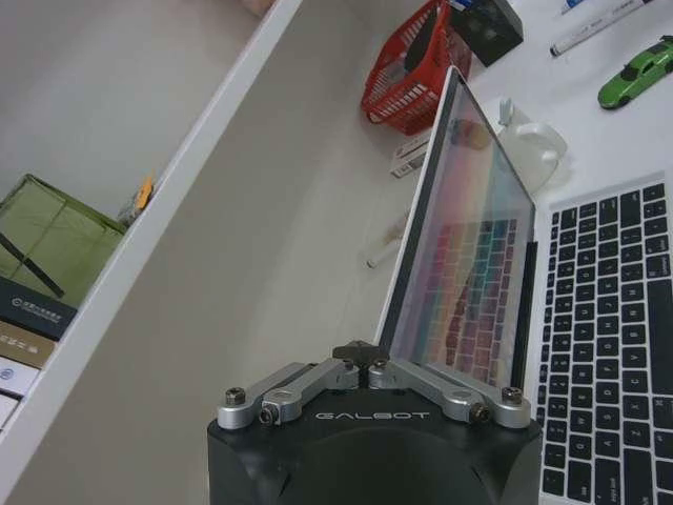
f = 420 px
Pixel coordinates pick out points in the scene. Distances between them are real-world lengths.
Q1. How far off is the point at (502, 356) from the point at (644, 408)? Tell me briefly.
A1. 0.104 metres or so.

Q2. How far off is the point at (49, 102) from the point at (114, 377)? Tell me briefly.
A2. 0.329 metres or so.

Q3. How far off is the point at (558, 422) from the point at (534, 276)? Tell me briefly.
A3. 0.146 metres or so.

